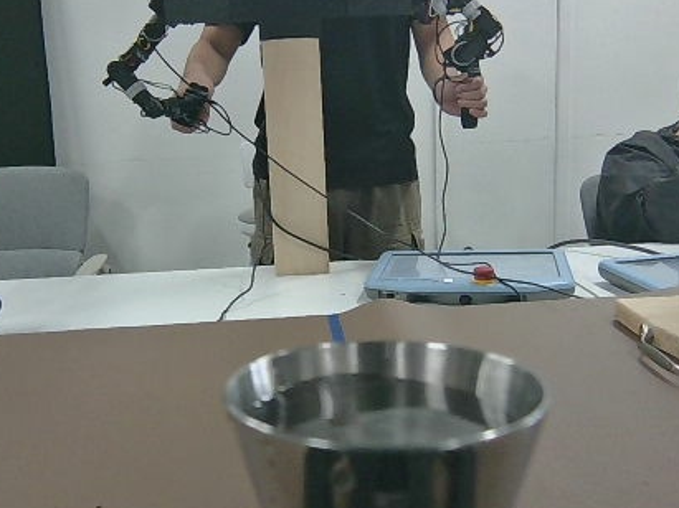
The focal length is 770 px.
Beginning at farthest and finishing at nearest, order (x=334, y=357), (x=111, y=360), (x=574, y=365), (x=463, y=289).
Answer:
(x=463, y=289), (x=111, y=360), (x=574, y=365), (x=334, y=357)

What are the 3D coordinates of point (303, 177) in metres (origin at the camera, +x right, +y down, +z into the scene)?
(-0.061, -0.130, 1.293)

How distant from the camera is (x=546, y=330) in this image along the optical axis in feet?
2.101

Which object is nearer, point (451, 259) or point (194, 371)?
point (194, 371)

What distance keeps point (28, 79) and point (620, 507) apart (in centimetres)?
233.1

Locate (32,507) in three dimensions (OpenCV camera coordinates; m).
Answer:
(-0.158, 0.131, 0.393)

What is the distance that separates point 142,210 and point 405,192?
1.172 m

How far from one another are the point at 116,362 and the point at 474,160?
219.4 centimetres

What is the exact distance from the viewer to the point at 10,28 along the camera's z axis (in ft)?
7.535

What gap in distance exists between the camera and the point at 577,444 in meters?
0.441

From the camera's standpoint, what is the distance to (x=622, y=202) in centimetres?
149.8

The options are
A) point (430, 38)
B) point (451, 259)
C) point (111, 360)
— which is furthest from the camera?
point (430, 38)

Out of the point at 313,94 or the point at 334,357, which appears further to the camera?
the point at 313,94

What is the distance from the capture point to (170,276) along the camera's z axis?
1349 mm

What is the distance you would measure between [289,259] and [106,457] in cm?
87.8

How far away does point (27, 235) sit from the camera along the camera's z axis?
225.8cm

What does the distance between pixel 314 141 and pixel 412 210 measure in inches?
20.05

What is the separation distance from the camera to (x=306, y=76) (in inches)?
49.59

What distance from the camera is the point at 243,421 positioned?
0.219 m

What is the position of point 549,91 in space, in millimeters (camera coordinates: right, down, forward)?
(717, -557, 2643)

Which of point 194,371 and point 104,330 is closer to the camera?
point 194,371

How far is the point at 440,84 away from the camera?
1526 millimetres

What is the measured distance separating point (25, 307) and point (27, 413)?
72.0 centimetres
